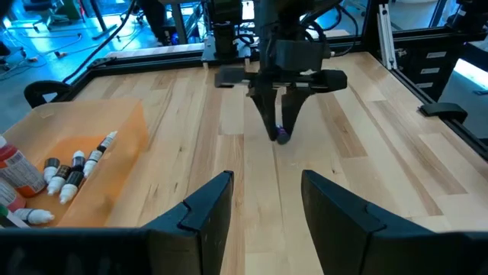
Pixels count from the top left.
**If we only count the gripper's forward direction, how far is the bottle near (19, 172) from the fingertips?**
0.190 m

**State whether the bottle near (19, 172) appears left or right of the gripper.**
left

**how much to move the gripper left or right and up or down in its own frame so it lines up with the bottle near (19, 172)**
0.308 m to the left; 0.094 m down

